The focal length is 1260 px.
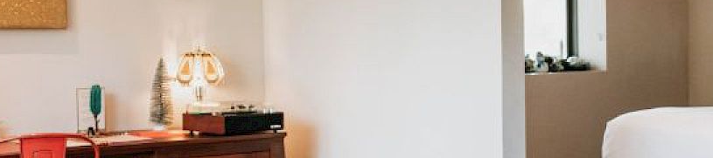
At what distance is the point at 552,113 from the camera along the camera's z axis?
263 inches

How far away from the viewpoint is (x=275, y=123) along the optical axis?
5.60m

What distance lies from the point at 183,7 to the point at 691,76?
123 inches

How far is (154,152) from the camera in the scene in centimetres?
520

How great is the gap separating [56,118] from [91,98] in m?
0.19

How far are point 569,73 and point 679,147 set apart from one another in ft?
6.17

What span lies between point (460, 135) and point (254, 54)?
1469mm

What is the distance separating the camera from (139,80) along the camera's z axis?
5.85m

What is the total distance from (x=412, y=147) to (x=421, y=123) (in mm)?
131

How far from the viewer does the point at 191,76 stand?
231 inches

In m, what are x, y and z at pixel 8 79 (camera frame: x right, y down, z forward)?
(-1.52, 0.00, 5.44)

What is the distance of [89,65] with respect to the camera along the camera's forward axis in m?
5.69

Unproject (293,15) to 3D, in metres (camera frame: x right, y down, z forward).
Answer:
(-0.30, -0.31, 6.04)

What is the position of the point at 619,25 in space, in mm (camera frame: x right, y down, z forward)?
(1429, -290, 6910)

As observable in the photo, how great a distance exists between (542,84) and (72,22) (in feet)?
8.10

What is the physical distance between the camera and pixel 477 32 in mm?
4988

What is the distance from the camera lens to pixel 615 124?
5.16 meters

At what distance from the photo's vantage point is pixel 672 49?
7.29m
